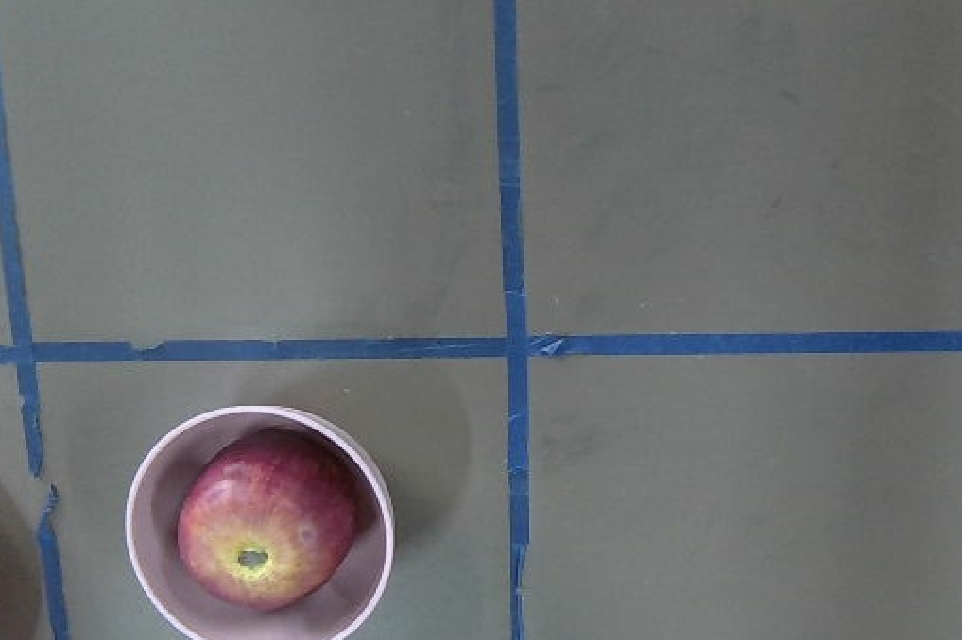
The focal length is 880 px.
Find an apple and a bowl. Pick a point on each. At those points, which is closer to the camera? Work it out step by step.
Apple: at (269, 516), depth ≈ 37.1 cm
Bowl: at (240, 631), depth ≈ 40.8 cm
Depths: 37.1 < 40.8
Closer: apple
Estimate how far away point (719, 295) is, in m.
0.41
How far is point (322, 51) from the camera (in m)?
0.40
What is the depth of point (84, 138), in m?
0.41
